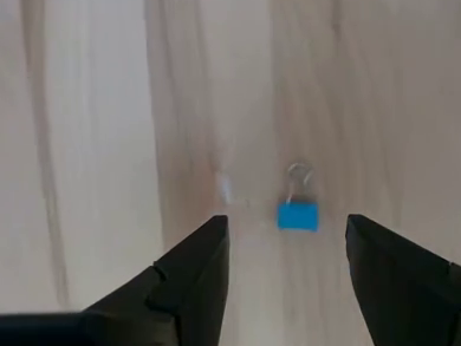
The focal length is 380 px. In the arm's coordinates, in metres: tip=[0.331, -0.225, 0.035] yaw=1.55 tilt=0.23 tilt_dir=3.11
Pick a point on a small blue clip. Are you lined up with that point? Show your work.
Small blue clip: at (297, 214)
Spot straight below the gripper: (275, 199)
Gap right in the image ≈ 0.007 m
Gap up in the image ≈ -0.005 m
Image right, in the arm's axes = (cos(yaw), sin(yaw)) = (cos(1.55), sin(1.55)) = (0.021, 1.000)
Image up, in the arm's axes = (-sin(yaw), cos(yaw)) = (-1.000, 0.021)
Move = gap right × image right + gap up × image up = 0.007 × (0.021, 1.000) + (-0.005) × (-1.000, 0.021) = (0.005, 0.007) m
New position = tip + move = (0.331, -0.225) + (0.005, 0.007) = (0.336, -0.218) m
Length of the move = √(0.005² + 0.007²) = 0.009 m
Lined up (within 0.02 m)? 0.009 < 0.02, so yes
